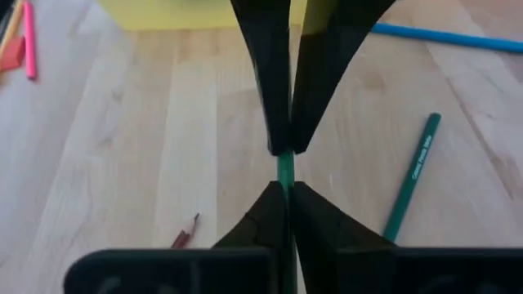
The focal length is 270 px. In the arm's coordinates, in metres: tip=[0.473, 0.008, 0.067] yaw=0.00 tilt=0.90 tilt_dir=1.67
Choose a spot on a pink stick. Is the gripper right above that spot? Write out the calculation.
Pink stick: pixel (31, 77)
Going straight down, the gripper lands at: (294, 236)
Offset right in the picture ≈ -0.269 m
Offset up in the picture ≈ 0.172 m
Picture right, in the arm's axes = (cos(yaw), sin(yaw)) = (cos(0.00), sin(0.00)) = (1.000, 0.000)
Picture up, in the arm's axes = (-sin(yaw), cos(yaw)) = (0.000, 1.000)
Move = offset right × picture right + offset up × picture up = -0.269 × (1.000, 0.000) + 0.172 × (0.000, 1.000) = (-0.269, 0.172) m
New position = tip + move = (0.473, 0.008) + (-0.269, 0.172) = (0.204, 0.180) m
Length of the move = √((-0.269)² + 0.172²) = 0.319 m
Lined up (within 0.02 m)? 0.319 ≥ 0.02, so no
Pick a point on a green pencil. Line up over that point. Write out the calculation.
Green pencil: pixel (395, 220)
Going straight down, the gripper lands at: (294, 236)
Offset right in the picture ≈ 0.063 m
Offset up in the picture ≈ 0.006 m
Picture right, in the arm's axes = (cos(yaw), sin(yaw)) = (cos(0.00), sin(0.00)) = (1.000, 0.000)
Picture up, in the arm's axes = (-sin(yaw), cos(yaw)) = (0.000, 1.000)
Move = offset right × picture right + offset up × picture up = 0.063 × (1.000, 0.000) + 0.006 × (0.000, 1.000) = (0.063, 0.006) m
New position = tip + move = (0.473, 0.008) + (0.063, 0.006) = (0.536, 0.014) m
Length of the move = √(0.063² + 0.006²) = 0.063 m
Lined up before moving (within 0.02 m)? 0.063 ≥ 0.02, so no
